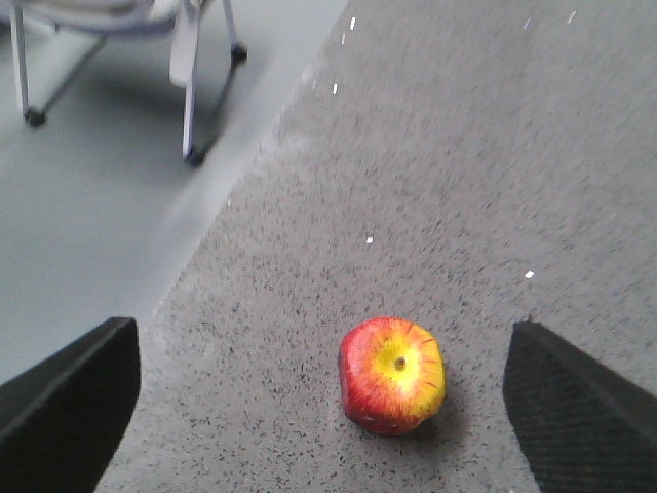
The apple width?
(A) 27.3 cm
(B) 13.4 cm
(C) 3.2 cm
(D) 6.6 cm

(D) 6.6 cm

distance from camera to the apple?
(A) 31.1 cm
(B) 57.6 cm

(A) 31.1 cm

